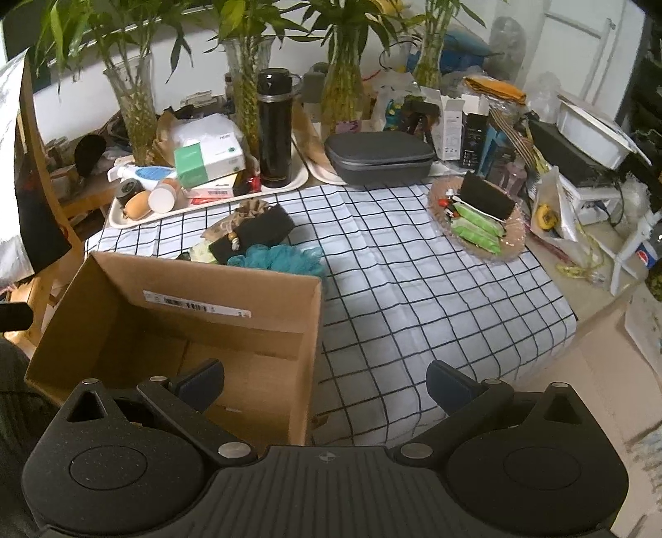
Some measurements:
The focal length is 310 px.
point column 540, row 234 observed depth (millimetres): 541
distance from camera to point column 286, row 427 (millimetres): 326
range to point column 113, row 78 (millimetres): 408
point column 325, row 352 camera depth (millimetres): 397
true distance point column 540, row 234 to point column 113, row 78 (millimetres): 954
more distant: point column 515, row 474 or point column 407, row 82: point column 407, row 82
